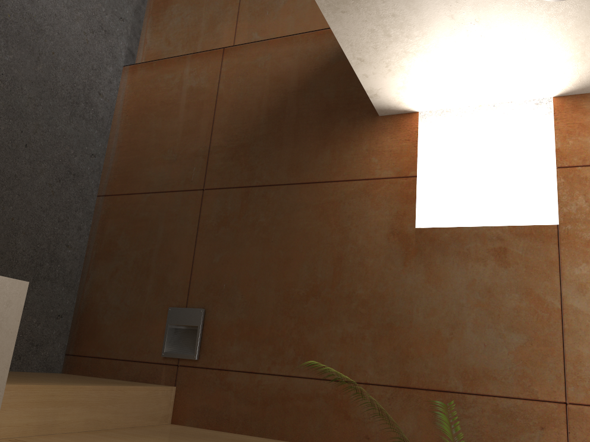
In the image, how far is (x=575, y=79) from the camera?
222 centimetres

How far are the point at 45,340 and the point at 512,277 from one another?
246 cm

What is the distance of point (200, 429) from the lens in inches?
100

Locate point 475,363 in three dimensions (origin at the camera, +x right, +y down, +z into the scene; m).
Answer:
(0.75, 0.59, 2.18)

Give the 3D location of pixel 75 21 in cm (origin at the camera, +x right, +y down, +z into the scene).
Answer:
(-133, -121, 321)

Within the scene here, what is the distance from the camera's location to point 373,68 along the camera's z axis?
2.28 meters

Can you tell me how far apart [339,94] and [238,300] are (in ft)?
3.99

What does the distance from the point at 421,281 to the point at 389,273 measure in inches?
6.0

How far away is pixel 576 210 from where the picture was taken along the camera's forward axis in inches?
86.5

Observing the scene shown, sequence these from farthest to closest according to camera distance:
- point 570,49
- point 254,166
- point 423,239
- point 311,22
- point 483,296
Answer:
point 311,22, point 254,166, point 423,239, point 483,296, point 570,49

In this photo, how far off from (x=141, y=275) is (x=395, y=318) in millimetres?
1477

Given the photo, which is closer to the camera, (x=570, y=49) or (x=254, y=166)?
(x=570, y=49)

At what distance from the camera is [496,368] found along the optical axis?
7.04ft

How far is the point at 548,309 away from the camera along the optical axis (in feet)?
7.00

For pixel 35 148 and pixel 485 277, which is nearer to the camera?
pixel 485 277

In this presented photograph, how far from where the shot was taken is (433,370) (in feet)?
7.36

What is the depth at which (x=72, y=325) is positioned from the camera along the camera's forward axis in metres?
3.10

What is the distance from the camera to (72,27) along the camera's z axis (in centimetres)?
319

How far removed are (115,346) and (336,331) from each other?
1300 mm

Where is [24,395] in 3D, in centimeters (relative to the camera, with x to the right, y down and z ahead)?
(-97, 63, 190)

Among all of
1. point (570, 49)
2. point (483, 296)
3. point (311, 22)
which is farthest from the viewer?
point (311, 22)

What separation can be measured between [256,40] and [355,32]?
1397 millimetres
